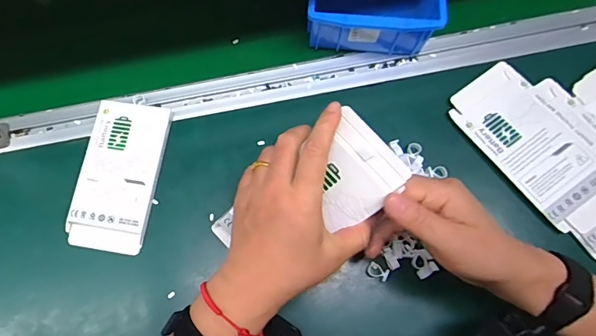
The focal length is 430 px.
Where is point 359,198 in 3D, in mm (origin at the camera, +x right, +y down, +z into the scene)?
(45, 23, 342)

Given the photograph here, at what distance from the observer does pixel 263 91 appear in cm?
47.6

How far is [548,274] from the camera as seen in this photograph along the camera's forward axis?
0.339 meters

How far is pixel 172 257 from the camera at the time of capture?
40.5cm

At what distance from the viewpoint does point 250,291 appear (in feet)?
0.992

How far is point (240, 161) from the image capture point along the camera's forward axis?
44.5cm

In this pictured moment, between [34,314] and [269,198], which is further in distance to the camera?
[34,314]

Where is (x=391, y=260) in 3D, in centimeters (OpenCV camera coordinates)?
(8.3, 8.5, 41.4)

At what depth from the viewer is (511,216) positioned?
0.452 metres

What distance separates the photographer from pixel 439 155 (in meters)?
0.456

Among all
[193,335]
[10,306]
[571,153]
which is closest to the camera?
[193,335]

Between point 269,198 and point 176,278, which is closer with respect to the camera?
point 269,198

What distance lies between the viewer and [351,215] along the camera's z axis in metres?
0.349

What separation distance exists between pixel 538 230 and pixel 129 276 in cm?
39.1

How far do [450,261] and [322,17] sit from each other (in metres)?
0.259

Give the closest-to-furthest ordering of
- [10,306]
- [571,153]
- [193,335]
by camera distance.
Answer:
[193,335] → [10,306] → [571,153]

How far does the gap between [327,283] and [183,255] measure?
0.141 m

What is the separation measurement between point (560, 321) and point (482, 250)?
92mm

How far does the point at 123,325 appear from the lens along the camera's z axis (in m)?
0.383

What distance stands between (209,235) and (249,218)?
0.362ft

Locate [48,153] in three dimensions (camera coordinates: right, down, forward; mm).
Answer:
(-271, -16, 431)

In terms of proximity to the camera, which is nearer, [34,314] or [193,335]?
[193,335]
